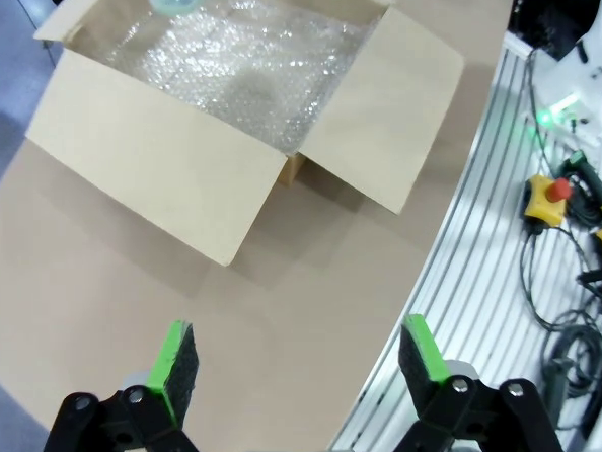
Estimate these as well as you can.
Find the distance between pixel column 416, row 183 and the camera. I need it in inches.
Roughly 18.5 in.
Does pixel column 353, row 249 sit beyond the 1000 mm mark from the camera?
No.
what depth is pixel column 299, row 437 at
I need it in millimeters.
Roughly 393 mm.
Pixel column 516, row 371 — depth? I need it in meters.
Roughly 0.562 m.
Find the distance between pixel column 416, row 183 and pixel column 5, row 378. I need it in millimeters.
Roughly 643 mm.
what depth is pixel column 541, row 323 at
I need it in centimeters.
Roughly 58.1 cm.
